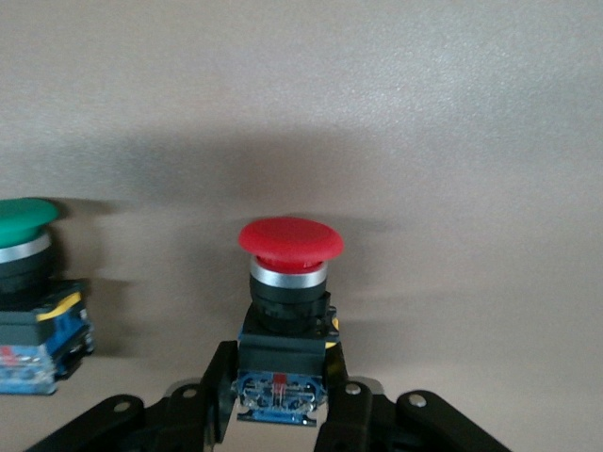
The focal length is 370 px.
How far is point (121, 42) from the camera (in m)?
0.137
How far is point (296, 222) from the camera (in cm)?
14.6
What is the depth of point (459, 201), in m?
0.148
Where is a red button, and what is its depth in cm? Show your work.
Pixel: (289, 244)
Edge pixels: (241, 244), (343, 244)
Span in the image = 343 − 241 = 102 px
Real span ≈ 3.7 cm
Distance from the camera = focal length × real span / span in the image = 370 × 3.7 / 102 = 13.4 cm
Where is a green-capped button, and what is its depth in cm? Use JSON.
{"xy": [24, 216], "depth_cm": 13.8}
